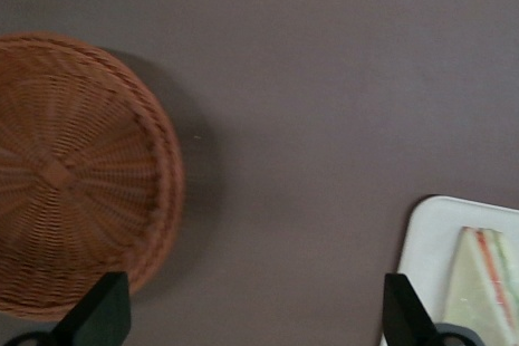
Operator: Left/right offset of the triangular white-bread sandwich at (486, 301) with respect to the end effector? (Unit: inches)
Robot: right by 9.2
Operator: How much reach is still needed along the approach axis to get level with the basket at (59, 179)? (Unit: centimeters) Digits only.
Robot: 30.5
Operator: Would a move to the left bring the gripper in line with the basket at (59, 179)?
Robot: Yep.
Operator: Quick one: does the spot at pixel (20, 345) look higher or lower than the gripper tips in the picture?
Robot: Lower.
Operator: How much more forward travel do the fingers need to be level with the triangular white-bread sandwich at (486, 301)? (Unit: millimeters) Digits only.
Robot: 297
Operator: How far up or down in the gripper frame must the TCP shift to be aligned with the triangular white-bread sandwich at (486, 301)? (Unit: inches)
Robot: down by 7.2
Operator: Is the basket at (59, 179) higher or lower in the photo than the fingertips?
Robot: Higher.
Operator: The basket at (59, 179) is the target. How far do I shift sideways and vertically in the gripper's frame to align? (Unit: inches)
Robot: left by 9.4, down by 1.6
